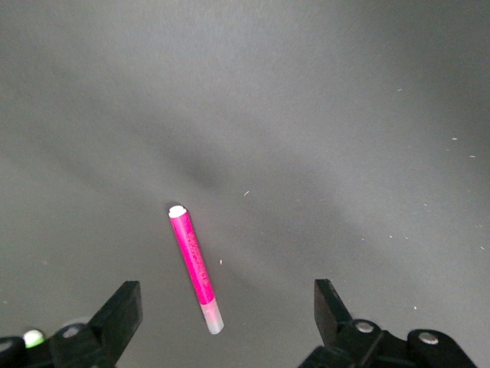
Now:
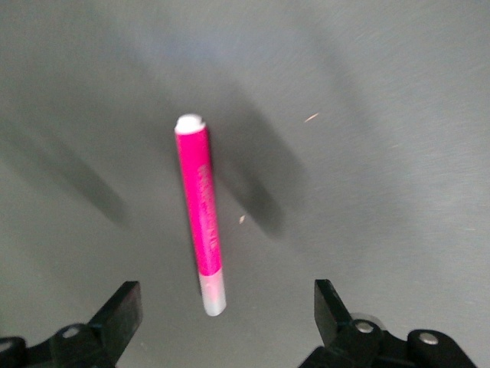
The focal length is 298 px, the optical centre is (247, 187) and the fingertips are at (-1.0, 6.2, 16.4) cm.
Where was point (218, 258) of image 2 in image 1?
[211, 291]
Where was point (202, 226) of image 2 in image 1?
[195, 271]
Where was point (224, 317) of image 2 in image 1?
[224, 335]
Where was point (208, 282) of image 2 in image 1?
[207, 309]
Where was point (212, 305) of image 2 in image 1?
[213, 326]
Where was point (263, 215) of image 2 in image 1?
[240, 257]
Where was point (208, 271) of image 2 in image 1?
[205, 301]
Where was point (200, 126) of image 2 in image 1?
[183, 211]
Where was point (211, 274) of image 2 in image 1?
[208, 302]
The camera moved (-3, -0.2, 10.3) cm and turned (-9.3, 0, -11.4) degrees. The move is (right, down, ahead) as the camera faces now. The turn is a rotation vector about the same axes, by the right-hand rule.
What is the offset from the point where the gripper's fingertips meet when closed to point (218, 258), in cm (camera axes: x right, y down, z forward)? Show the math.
Match in image 1: (211, 291)
Lens distortion: small
Without the rotation = (211, 291) rotated by (9.3, 0, 11.4) degrees = (198, 231)
Parallax in y = 231 − 258 = -27 px
Pixels from centre = 231 − 187 = 44 px
Depth = (focal length × move down − pixels from centre × move ahead) / parallax = (298 × (-0.2) − 44 × 10.3) / (-27) = (-59.6 − 453.2) / (-27) = -512.8 / (-27) = 19.0 cm
Right of the camera = (x − centre x) × depth / focal length = (218 − 247) × 19.0 / 298 = -1.8 cm
Down from the camera = (y − centre y) × depth / focal length = (258 − 187) × 19.0 / 298 = 4.5 cm
From the fingertips = (right, down, depth) − fingertips = (-1.8, 4.5, 19.0) − (-1.0, 6.2, 16.4) = (-0.8, -1.7, 2.6) cm
Would closing now pinch that exact spot? no
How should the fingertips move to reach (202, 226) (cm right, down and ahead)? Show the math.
Match in image 1: (195, 271)
Lens distortion: small, but the shift is too small to rely on once the turn is undone
Depth by eye ≈ 16.6 cm
Right of the camera = (x − centre x) × depth / focal length = (202 − 247) × 16.6 / 298 = -2.5 cm
Down from the camera = (y − centre y) × depth / focal length = (226 − 187) × 16.6 / 298 = 2.2 cm
From the fingertips = (right, down, depth) − fingertips = (-2.5, 2.2, 16.6) − (-1.0, 6.2, 16.4) = (-1.5, -4.0, 0.2) cm
Would closing now pinch that exact spot? no
